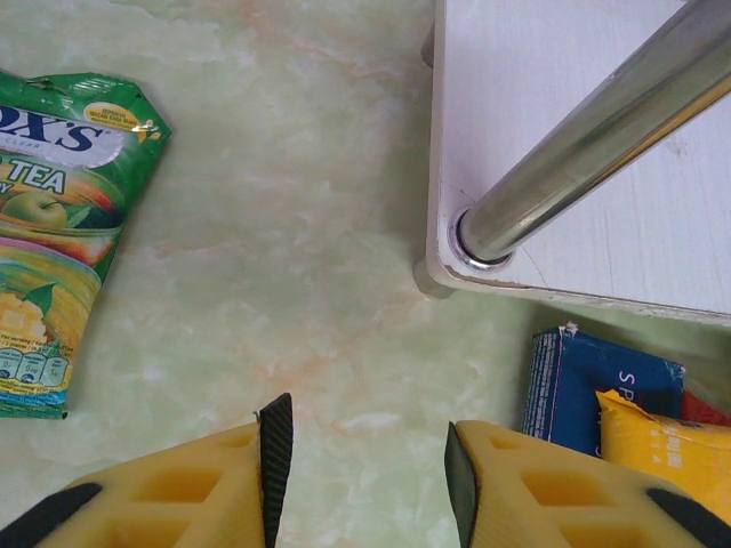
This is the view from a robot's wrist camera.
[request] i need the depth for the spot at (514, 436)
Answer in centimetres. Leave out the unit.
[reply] 8.1
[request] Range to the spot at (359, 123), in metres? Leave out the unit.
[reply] 0.277
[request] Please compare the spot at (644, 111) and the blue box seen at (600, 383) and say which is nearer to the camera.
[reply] spot at (644, 111)
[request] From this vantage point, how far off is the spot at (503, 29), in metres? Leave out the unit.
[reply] 0.234
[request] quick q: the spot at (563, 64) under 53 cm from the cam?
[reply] yes
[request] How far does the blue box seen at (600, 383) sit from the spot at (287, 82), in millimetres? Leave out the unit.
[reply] 245
